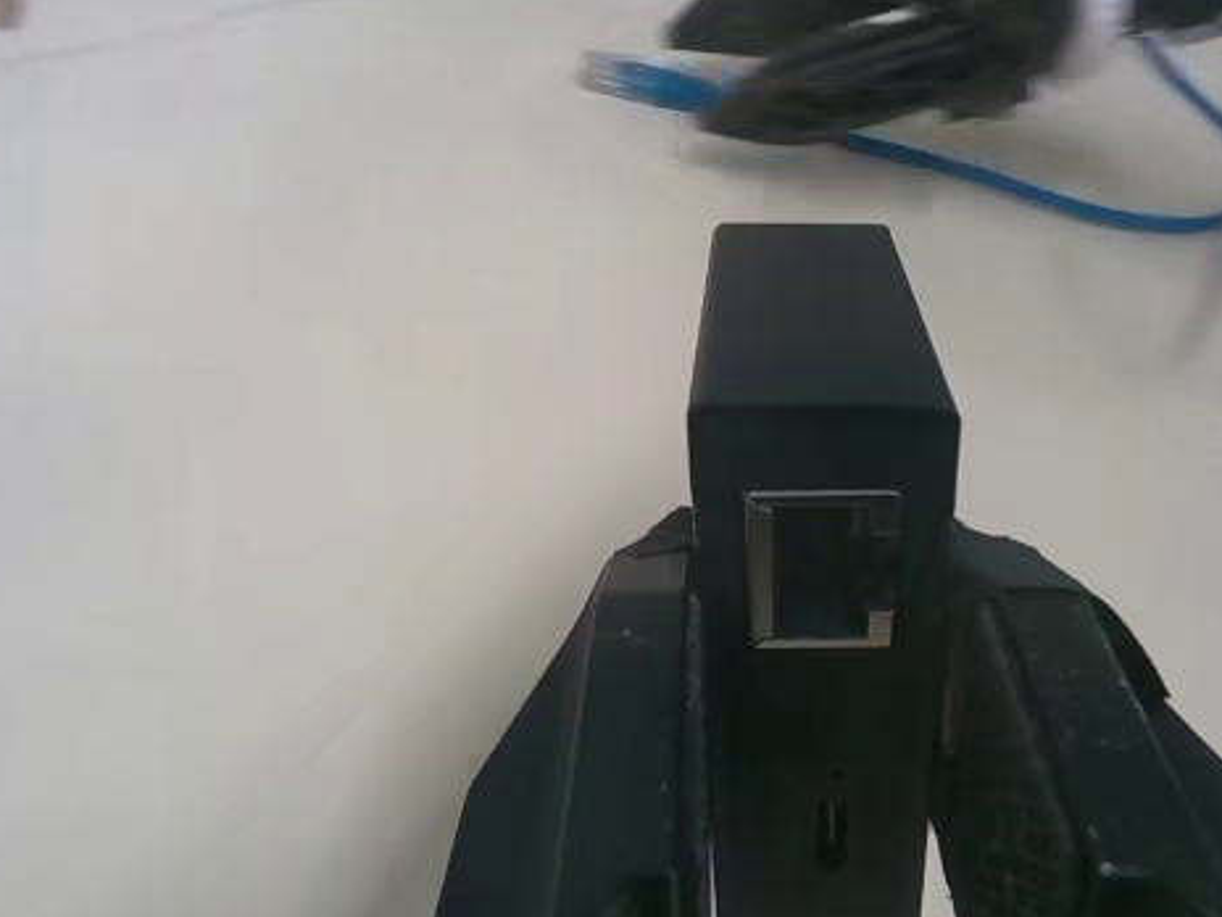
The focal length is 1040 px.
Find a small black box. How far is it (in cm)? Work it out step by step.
Pixel: (823, 430)
Endpoints: (699, 583), (936, 583)
Size in pixels = 936 - 699 = 237 px
Physical size ≈ 1.8 cm
Depth = focal length · physical size / size in pixels = 1040 · 1.8 / 237 = 7.9 cm
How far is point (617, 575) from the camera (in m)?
0.08
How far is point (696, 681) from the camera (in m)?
0.07
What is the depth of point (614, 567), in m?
0.08
